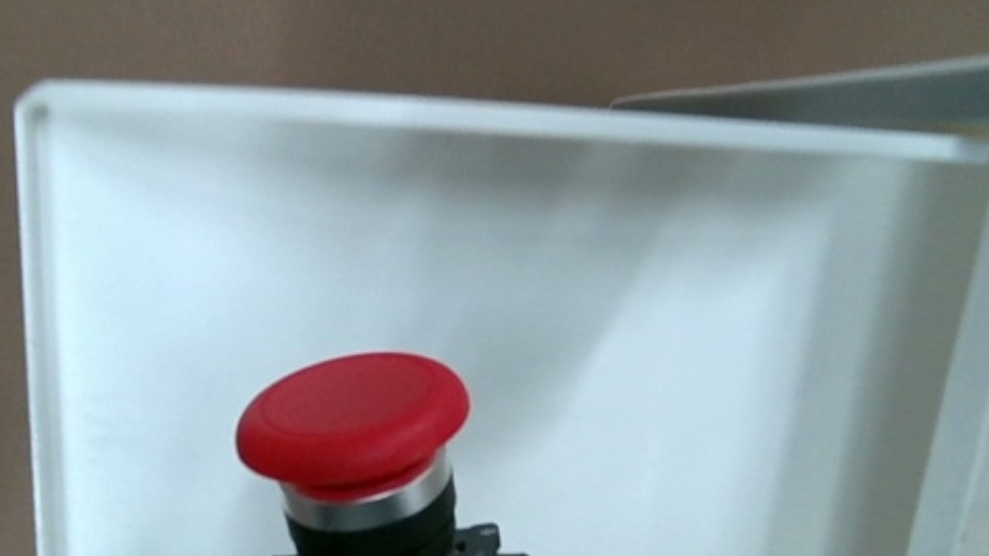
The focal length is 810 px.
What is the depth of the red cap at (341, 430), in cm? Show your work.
Actual size: about 3.9 cm
Edge pixels: (239, 456), (468, 398)
Apparent size = sqrt((468 - 239)^2 + (456 - 398)^2) = 236 px
Distance = focal length * actual size / apparent size = 810 * 3.9 / 236 = 13.4 cm
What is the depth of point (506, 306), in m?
0.21
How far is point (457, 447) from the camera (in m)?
0.22
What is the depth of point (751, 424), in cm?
22.7
